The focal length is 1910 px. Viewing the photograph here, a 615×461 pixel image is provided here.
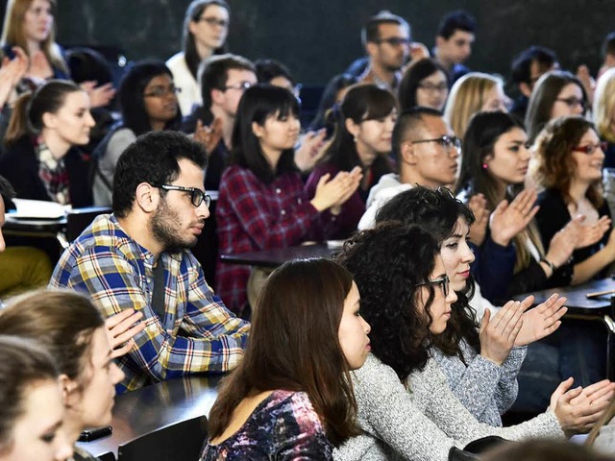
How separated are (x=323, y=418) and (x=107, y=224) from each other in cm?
151

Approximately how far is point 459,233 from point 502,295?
1.95 meters

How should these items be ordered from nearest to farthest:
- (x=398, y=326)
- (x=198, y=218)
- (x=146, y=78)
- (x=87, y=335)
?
(x=87, y=335) < (x=398, y=326) < (x=198, y=218) < (x=146, y=78)

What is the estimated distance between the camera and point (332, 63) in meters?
16.8

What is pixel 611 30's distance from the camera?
16369mm

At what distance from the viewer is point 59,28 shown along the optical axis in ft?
54.0

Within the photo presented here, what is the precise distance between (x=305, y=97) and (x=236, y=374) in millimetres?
11698

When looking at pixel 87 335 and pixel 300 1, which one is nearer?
pixel 87 335

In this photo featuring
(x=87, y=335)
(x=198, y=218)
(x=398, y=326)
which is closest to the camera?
(x=87, y=335)

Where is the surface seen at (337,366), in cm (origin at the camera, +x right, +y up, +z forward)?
(6, -26, 365)

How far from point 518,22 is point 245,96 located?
8.38 metres

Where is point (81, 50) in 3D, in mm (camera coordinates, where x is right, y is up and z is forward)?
(-1490, 1186, 12582)

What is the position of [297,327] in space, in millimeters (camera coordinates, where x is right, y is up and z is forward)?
(-19, -184, 3610)

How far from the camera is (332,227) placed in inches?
344

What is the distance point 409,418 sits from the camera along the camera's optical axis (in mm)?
4019

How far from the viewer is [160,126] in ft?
33.7

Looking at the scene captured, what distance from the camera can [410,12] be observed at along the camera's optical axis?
1672 cm

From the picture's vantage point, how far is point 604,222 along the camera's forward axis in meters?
7.80

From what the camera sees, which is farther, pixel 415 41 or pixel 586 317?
pixel 415 41

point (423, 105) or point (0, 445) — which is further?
point (423, 105)

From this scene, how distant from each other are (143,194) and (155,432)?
1435 millimetres

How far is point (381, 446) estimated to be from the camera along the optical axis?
14.0 ft

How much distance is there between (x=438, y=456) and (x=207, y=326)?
1467 millimetres
